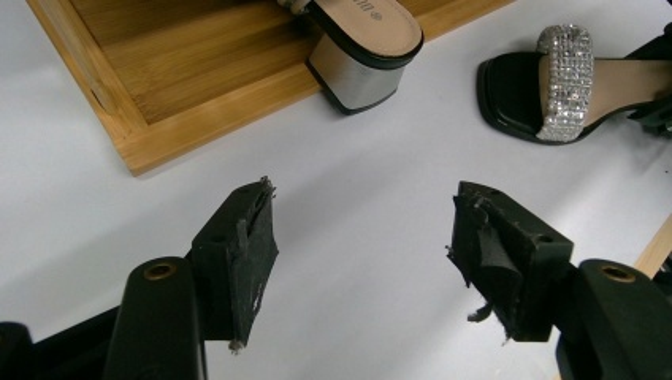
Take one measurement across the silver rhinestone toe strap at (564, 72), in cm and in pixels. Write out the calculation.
True span ≈ 9.4 cm
Edges: (563, 141), (565, 26)
Span in the image = √((565 - 563)² + (141 - 26)²) = 115 px
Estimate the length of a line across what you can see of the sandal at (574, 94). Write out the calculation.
True span ≈ 9.3 cm
Edges: (574, 25), (575, 139)
Span in the image = √((575 - 574)² + (139 - 25)²) = 114 px
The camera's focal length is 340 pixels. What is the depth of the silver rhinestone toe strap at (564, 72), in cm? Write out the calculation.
Depth = focal length · true span / span in the image = 340 · 9.4 / 115 = 27.8 cm
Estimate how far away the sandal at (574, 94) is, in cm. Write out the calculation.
Depth = focal length · true span / span in the image = 340 · 9.3 / 114 = 27.7 cm
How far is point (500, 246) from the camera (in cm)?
8.1
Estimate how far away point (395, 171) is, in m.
0.238
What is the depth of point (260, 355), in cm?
17.7
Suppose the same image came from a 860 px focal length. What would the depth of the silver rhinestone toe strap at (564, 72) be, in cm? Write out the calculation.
Depth = focal length · true span / span in the image = 860 · 9.4 / 115 = 70.3 cm
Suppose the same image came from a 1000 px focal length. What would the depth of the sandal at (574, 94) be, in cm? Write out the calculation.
Depth = focal length · true span / span in the image = 1000 · 9.3 / 114 = 81.6 cm
